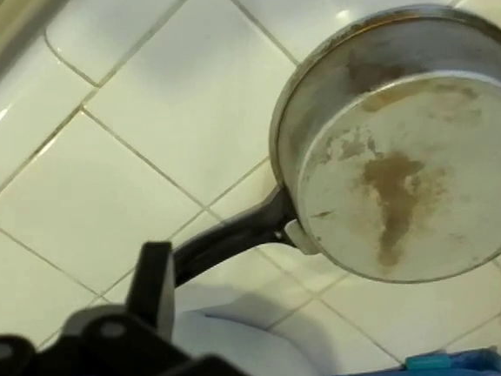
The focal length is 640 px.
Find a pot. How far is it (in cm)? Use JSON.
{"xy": [416, 150], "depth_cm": 32.8}
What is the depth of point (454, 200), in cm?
34.6
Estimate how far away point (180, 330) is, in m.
0.468
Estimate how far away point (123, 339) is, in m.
0.110
